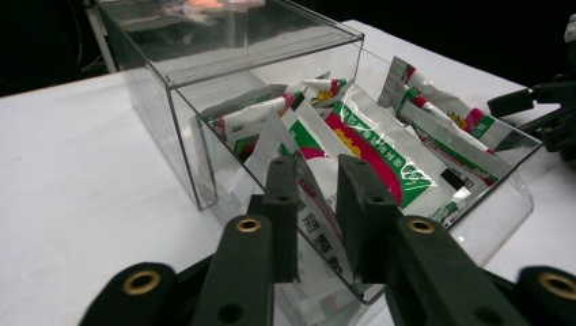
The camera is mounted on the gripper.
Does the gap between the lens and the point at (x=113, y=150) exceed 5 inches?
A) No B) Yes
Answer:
B) Yes
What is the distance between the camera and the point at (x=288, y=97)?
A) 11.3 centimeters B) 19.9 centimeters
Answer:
B) 19.9 centimeters
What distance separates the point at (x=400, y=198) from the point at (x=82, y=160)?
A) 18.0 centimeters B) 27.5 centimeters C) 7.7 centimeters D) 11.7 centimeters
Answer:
B) 27.5 centimeters
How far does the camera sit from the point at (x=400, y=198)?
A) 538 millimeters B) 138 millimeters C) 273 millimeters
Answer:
B) 138 millimeters
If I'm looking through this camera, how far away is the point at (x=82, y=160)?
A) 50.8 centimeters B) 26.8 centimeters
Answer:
B) 26.8 centimeters
